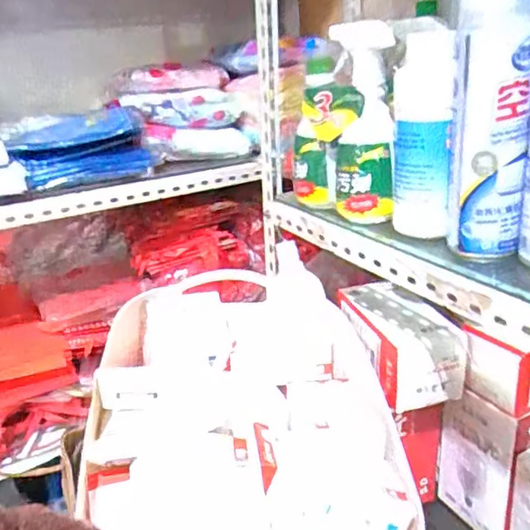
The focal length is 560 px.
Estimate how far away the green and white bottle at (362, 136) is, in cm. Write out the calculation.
Endpoints: (362, 20), (371, 224)
Physical span ≈ 22.1 cm
Apparent span = sqrt((371 - 362)^2 + (224 - 20)^2) = 204 px
Depth = focal length * physical span / apparent span = 560 * 22.1 / 204 = 60.7 cm
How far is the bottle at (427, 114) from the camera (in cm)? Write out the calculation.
Endpoints: (423, 16), (423, 239)
Physical span ≈ 21.3 cm
Apparent span = 239 - 16 = 223 px
Depth = focal length * physical span / apparent span = 560 * 21.3 / 223 = 53.5 cm
